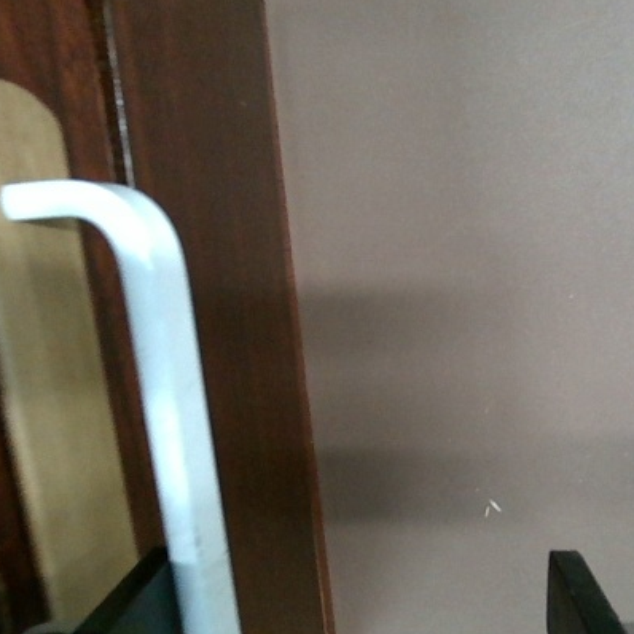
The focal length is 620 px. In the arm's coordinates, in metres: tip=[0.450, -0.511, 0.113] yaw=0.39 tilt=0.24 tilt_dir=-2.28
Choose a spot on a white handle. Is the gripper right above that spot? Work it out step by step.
White handle: at (169, 442)
Spot straight below the gripper: (441, 430)
Error right in the picture ~ -0.031 m
Error up in the picture ~ 0.051 m
Picture right, in the arm's axes = (cos(yaw), sin(yaw)) = (cos(0.39), sin(0.39)) = (0.925, 0.380)
Picture up, in the arm's axes = (-sin(yaw), cos(yaw)) = (-0.380, 0.925)
Move = error right * picture right + error up * picture up = -0.031 * (0.925, 0.380) + 0.051 * (-0.380, 0.925) = (-0.048, 0.035) m
Goal = tip + move = (0.450, -0.511) + (-0.048, 0.035) = (0.402, -0.476) m
Distance to move = sqrt((-0.048)**2 + 0.035**2) = 0.059 m
Lined up (within 0.02 m)? 0.059 >= 0.02, so no
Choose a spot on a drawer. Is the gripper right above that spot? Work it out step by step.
Drawer: at (26, 362)
Spot straight below the gripper: (441, 430)
Error right in the picture ~ -0.061 m
Error up in the picture ~ 0.067 m
Picture right, in the arm's axes = (cos(yaw), sin(yaw)) = (cos(0.39), sin(0.39)) = (0.925, 0.380)
Picture up, in the arm's axes = (-sin(yaw), cos(yaw)) = (-0.380, 0.925)
Move = error right * picture right + error up * picture up = -0.061 * (0.925, 0.380) + 0.067 * (-0.380, 0.925) = (-0.082, 0.039) m
Goal = tip + move = (0.450, -0.511) + (-0.082, 0.039) = (0.368, -0.472) m
Distance to move = sqrt((-0.082)**2 + 0.039**2) = 0.091 m
Lined up (within 0.02 m)? 0.091 >= 0.02, so no
